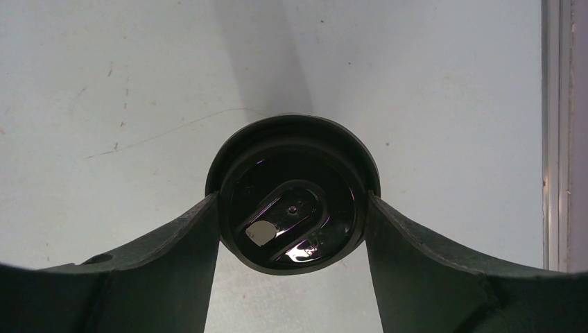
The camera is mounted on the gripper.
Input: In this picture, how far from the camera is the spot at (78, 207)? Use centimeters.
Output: The depth of the spot at (78, 207) is 26.0 centimeters.
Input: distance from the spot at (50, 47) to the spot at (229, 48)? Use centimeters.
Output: The 3D distance between the spot at (50, 47) and the spot at (229, 48) comes to 13.6 centimeters.
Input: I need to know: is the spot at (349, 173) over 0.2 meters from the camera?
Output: no
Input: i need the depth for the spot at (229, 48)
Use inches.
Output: The spot at (229, 48) sits 9.3 inches from the camera.
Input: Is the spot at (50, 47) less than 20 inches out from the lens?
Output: yes
